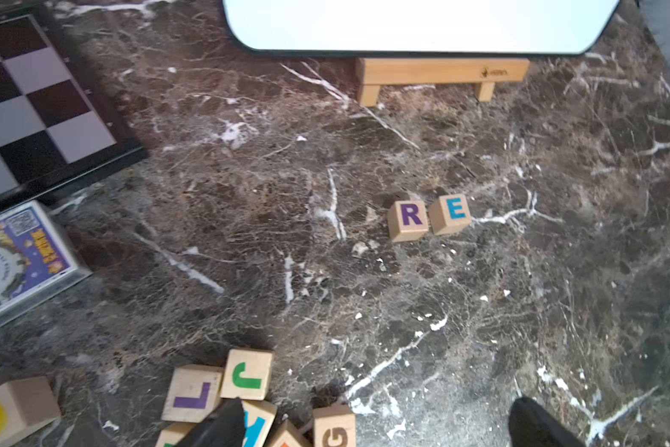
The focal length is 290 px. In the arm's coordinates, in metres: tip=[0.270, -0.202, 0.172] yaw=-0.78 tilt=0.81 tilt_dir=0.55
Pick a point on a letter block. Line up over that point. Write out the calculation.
Letter block: at (333, 420)
Going straight down, the gripper lands at: (327, 372)
Error right in the image ≈ 0.004 m
Error up in the image ≈ -0.028 m
Image right, in the arm's axes = (cos(yaw), sin(yaw)) = (cos(-0.78), sin(-0.78)) = (0.711, -0.703)
Image up, in the arm's axes = (-sin(yaw), cos(yaw)) = (0.703, 0.711)
Move = error right · image right + error up · image up = 0.004 · (0.711, -0.703) + (-0.028) · (0.703, 0.711) = (-0.017, -0.023) m
Goal = tip + move = (0.270, -0.202) + (-0.017, -0.023) = (0.253, -0.225) m
Distance to move = √((-0.017)² + (-0.023)²) = 0.029 m
Lined up before moving (within 0.02 m)? 0.029 ≥ 0.02, so no
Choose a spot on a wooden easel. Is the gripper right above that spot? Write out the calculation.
Wooden easel: at (378, 71)
Going straight down, the gripper lands at: (327, 372)
Error right in the image ≈ 0.032 m
Error up in the image ≈ 0.249 m
Image right, in the arm's axes = (cos(yaw), sin(yaw)) = (cos(-0.78), sin(-0.78)) = (0.711, -0.703)
Image up, in the arm's axes = (-sin(yaw), cos(yaw)) = (0.703, 0.711)
Move = error right · image right + error up · image up = 0.032 · (0.711, -0.703) + 0.249 · (0.703, 0.711) = (0.198, 0.155) m
Goal = tip + move = (0.270, -0.202) + (0.198, 0.155) = (0.468, -0.047) m
Distance to move = √(0.198² + 0.155²) = 0.251 m
Lined up (within 0.02 m)? 0.251 ≥ 0.02, so no
